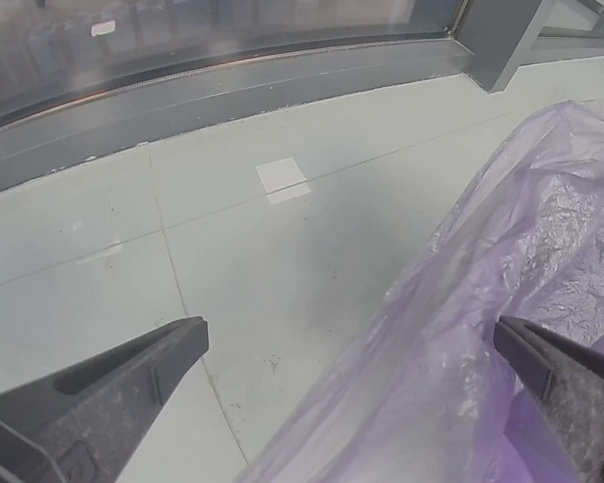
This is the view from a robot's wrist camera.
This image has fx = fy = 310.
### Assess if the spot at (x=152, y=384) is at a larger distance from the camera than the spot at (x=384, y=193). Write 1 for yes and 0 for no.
0

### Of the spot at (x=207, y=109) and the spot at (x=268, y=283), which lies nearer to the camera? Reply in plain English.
Looking at the spot at (x=207, y=109) and the spot at (x=268, y=283), the camera sits closer to the spot at (x=268, y=283).

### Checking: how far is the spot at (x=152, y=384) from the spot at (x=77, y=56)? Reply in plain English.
In the real scene, the spot at (x=152, y=384) and the spot at (x=77, y=56) are separated by 47.0 cm, point to point.

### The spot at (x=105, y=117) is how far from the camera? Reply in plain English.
The z-distance from the camera to the spot at (x=105, y=117) is 35.8 cm.

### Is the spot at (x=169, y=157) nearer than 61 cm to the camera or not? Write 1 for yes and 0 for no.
1

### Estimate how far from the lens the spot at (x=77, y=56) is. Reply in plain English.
The image puts the spot at (x=77, y=56) at a depth of 33.0 cm.

